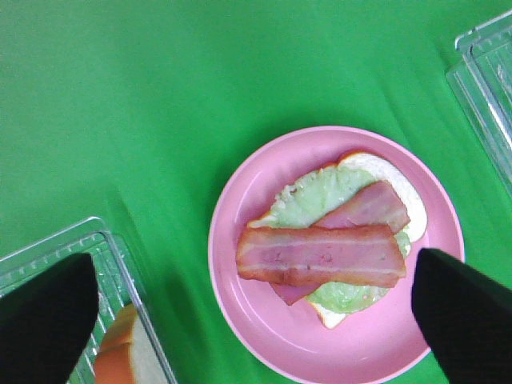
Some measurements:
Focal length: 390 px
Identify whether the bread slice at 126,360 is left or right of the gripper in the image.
Left
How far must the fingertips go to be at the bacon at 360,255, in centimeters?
22.1 centimeters
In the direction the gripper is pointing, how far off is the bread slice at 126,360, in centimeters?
6.9 centimeters
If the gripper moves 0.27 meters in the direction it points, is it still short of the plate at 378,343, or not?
Nope
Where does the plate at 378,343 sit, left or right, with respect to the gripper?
Right
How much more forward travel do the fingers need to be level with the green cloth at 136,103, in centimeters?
25.3 centimeters
